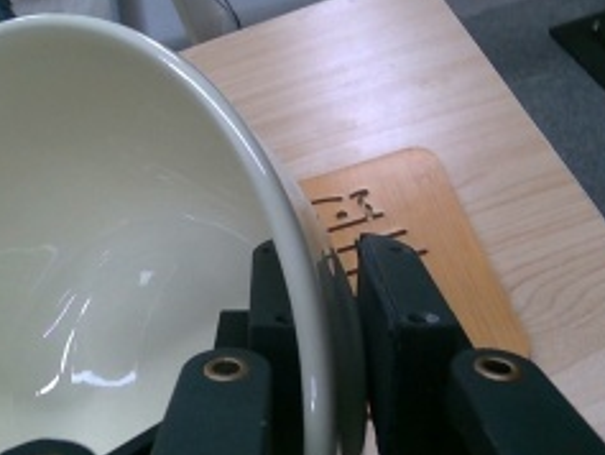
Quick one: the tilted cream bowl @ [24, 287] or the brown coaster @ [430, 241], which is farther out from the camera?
the brown coaster
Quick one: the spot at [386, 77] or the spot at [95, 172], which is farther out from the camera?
the spot at [386, 77]
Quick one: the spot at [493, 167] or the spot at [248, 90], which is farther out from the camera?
the spot at [248, 90]
